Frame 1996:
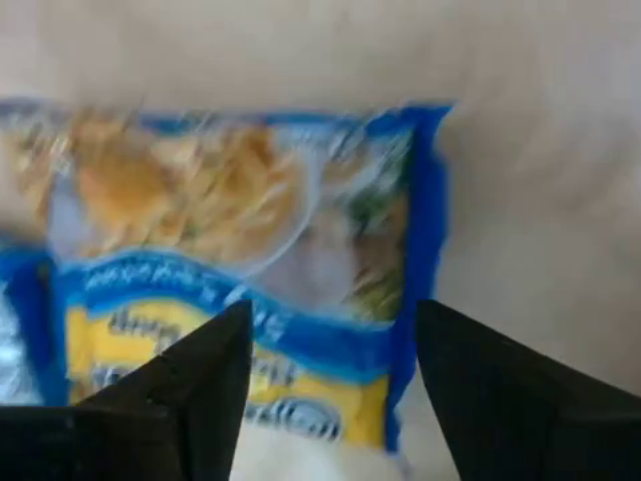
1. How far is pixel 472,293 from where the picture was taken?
The depth is 13.8 cm.
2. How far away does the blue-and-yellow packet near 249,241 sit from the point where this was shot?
About 11.5 cm.
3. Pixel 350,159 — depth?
I'd estimate 10.6 cm.
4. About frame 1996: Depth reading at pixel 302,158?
It's about 10.7 cm away.
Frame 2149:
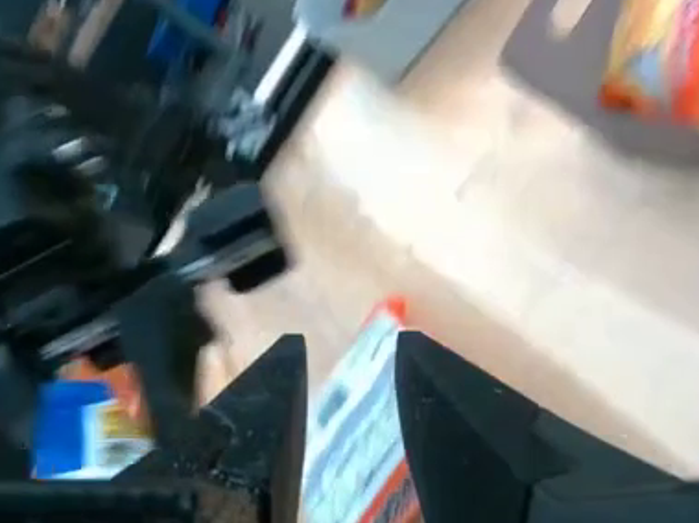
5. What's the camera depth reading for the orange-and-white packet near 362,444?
It's roughly 34.1 cm from the lens.
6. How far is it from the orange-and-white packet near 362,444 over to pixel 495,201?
Roughly 17.3 cm in a straight line.
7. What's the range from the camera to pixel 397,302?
It's about 39.8 cm away.
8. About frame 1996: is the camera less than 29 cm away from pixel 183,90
yes
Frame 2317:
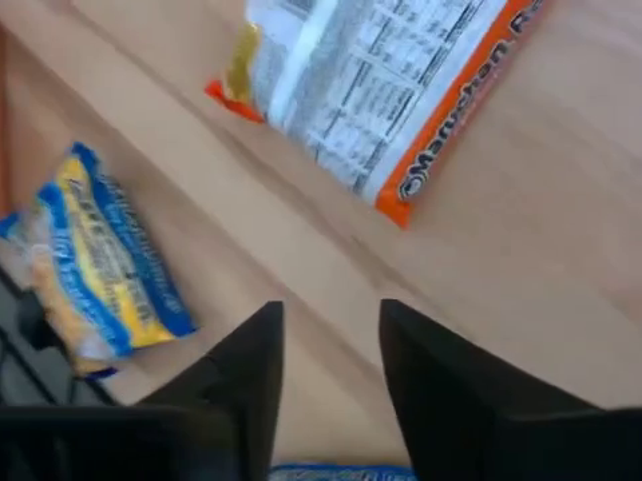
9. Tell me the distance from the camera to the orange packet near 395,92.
Somewhere near 16.2 cm.
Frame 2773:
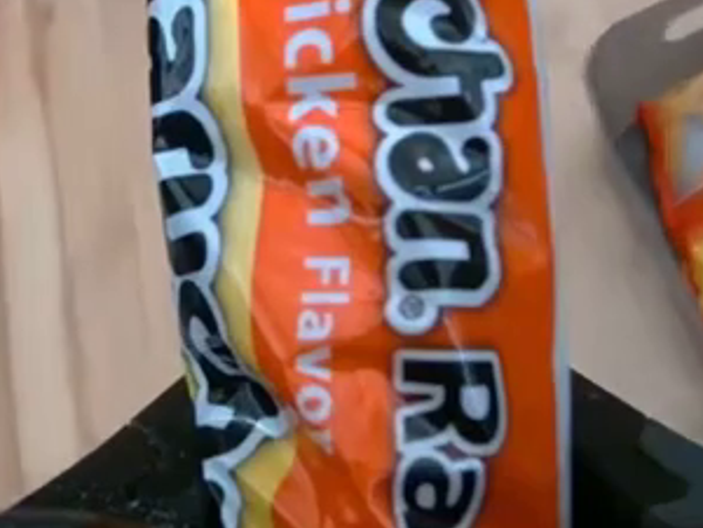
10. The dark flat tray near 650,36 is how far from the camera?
I'd say 31.5 cm.
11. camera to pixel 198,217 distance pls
I'd say 6.2 cm.
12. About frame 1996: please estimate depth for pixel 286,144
10.7 cm or so.
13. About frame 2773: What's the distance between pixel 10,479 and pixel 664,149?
Best guess: 38.1 cm.
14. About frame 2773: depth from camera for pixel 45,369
Approximately 43.0 cm.
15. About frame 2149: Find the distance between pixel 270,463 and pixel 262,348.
About 47.4 cm apart.
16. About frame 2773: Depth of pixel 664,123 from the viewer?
Roughly 34.7 cm from the viewpoint.
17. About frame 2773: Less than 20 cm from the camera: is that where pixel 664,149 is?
no
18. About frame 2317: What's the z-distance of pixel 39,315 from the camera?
The depth is 33.6 cm.
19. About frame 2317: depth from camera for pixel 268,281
It's 24.1 cm away.
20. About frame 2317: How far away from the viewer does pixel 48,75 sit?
28.0 cm from the camera.
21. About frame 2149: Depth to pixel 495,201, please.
Its depth is about 39.1 cm.
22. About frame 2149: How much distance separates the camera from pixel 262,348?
About 52.7 cm from the camera.
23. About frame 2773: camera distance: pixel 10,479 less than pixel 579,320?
no
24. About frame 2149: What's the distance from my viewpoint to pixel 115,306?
That's 21.9 cm.
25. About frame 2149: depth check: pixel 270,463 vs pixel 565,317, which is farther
Pixel 565,317 is more distant.
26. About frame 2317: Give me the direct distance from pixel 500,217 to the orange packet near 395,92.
Around 6.9 cm.
